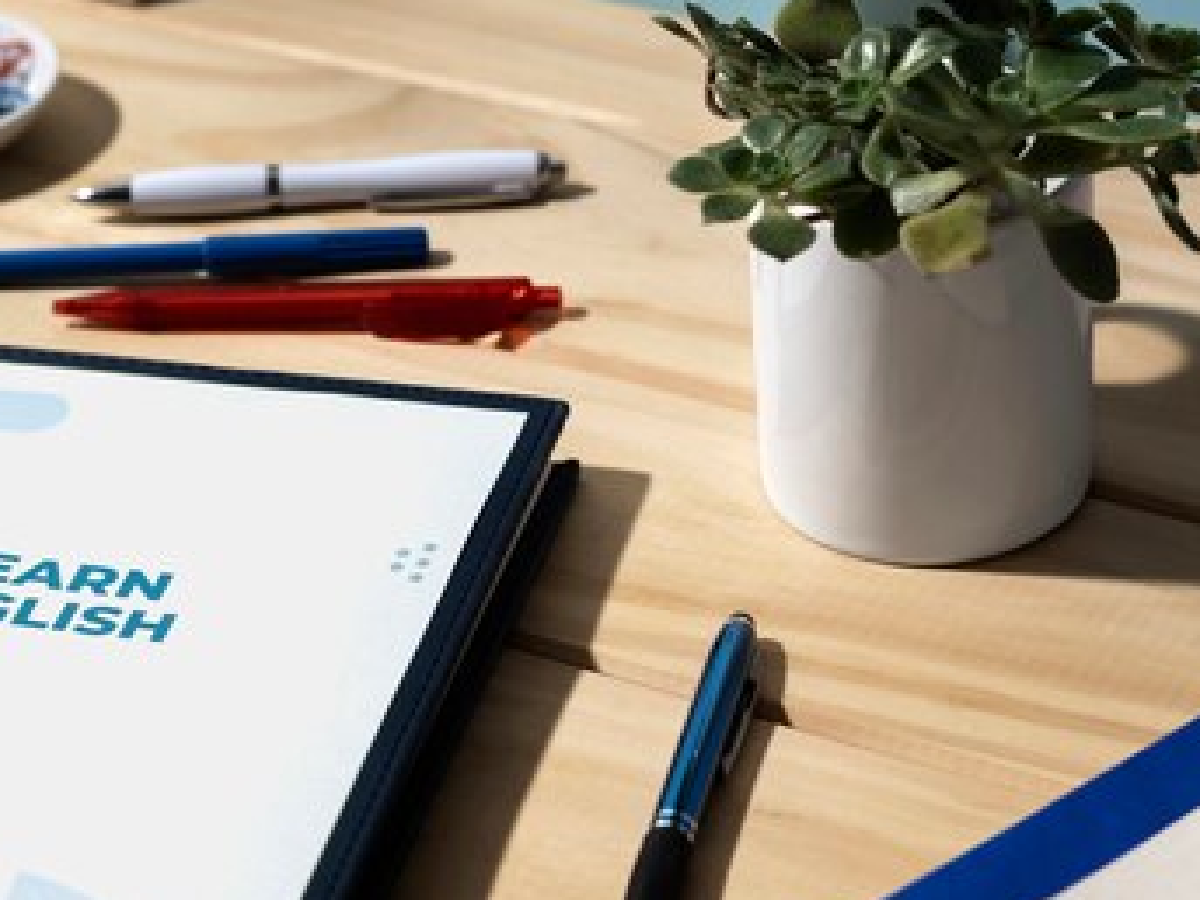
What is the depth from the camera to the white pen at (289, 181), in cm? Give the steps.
Opposite edges: (75, 193), (567, 175)
Real size across the line of sight ≈ 18.1 cm
Size in the image = √((567 - 75)² + (193 - 175)²) = 492 px
Focal length ≈ 2720 px
Depth = focal length · real size / size in the image = 2720 · 18.1 / 492 = 100.1 cm
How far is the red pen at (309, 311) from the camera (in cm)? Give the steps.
Opposite edges: (54, 308), (564, 308)
Real size across the line of sight ≈ 17.5 cm
Size in the image = 564 - 54 = 510 px
Depth = focal length · real size / size in the image = 2720 · 17.5 / 510 = 93.3 cm
